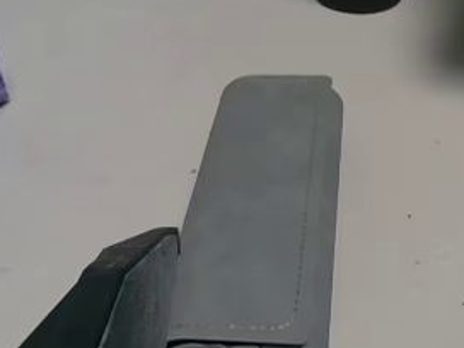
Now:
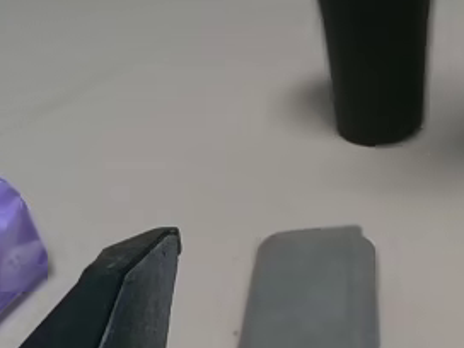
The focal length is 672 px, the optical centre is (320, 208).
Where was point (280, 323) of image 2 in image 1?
[241, 159]
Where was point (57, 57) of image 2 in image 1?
out of view
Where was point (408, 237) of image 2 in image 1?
[376, 101]
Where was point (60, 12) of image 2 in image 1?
out of view
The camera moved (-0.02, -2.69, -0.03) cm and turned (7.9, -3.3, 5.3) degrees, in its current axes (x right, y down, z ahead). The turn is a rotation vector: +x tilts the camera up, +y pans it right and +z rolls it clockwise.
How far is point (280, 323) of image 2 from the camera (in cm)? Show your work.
In image 1: (241, 159)
Lens distortion: small
Without the rotation = (241, 159) rotated by (-7.9, 3.3, -5.3) degrees = (280, 257)
Shift in y = 257 − 323 = -66 px
Pixels from centre = 257 − 208 = 49 px
Depth = (focal length × move down − pixels from centre × move ahead) / shift = (672 × (-2.69) − 49 × (-0.03)) / (-66) = (-1807.68 − (-1.47)) / (-66) = -1806.21 / (-66) = 27.4 cm
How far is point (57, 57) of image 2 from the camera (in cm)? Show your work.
In image 1: out of view, so can't triangulate
Depth ≈ 61.7 cm
